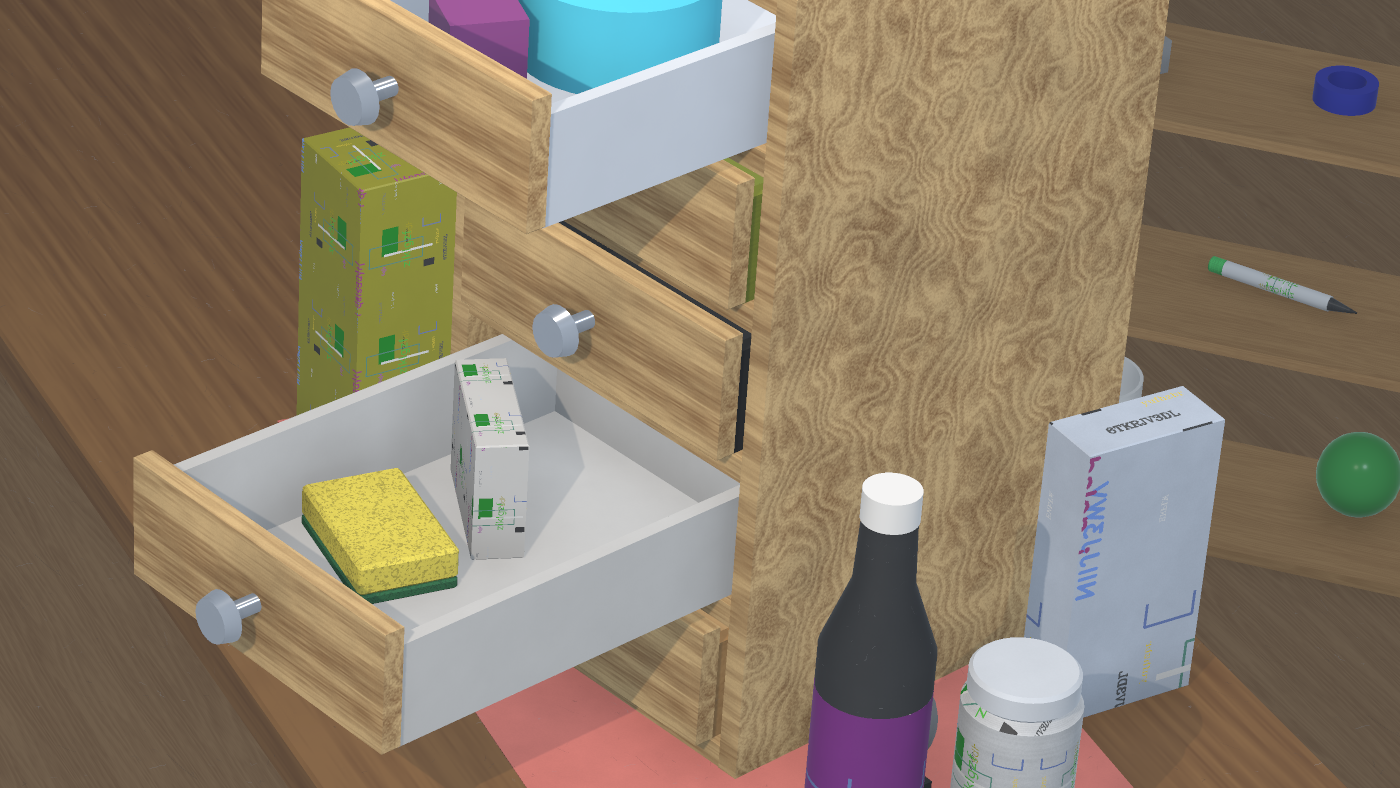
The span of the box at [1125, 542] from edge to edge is 0.10 metres.
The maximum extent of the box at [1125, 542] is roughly 0.18 metres.
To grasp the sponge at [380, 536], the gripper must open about 0.06 metres.
